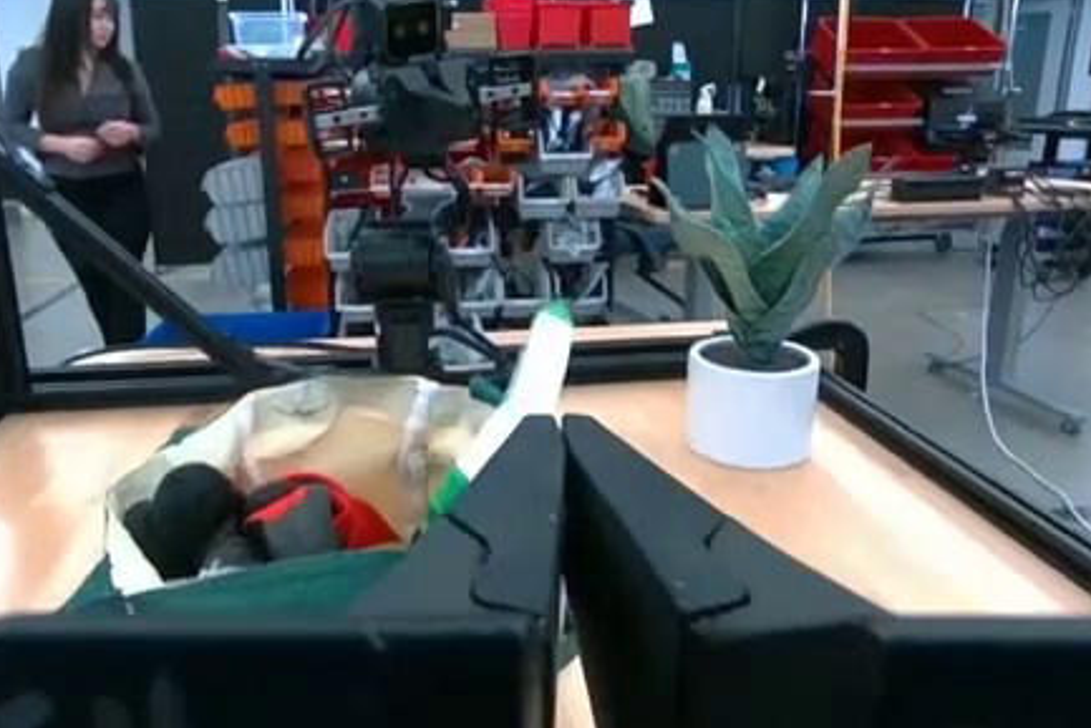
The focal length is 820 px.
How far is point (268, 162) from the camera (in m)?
2.665
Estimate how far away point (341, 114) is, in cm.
59.0
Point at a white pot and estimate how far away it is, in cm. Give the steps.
Pixel: (752, 406)
Endpoints: (685, 397), (816, 408)
Size in the image = √((816 − 685)² + (408 − 397)²) = 131 px
Physical size ≈ 9.3 cm
Distance from the camera = focal length × physical size / size in the image = 820 × 9.3 / 131 = 58.2 cm
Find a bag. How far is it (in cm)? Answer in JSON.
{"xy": [376, 432], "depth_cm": 38.5}
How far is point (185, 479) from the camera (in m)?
0.271
